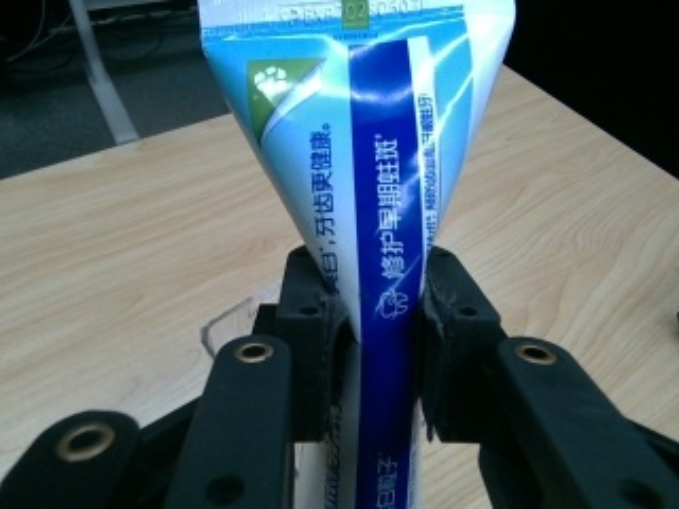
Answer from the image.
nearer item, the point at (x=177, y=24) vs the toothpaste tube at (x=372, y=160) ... The toothpaste tube at (x=372, y=160)
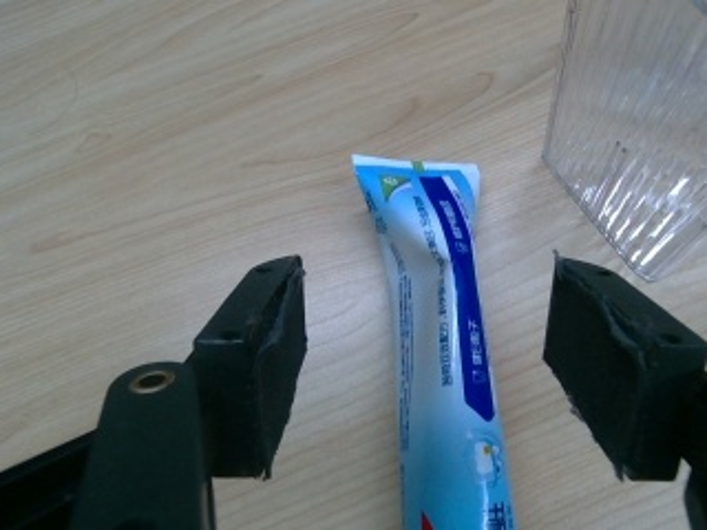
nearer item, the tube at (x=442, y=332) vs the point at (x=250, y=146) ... The tube at (x=442, y=332)
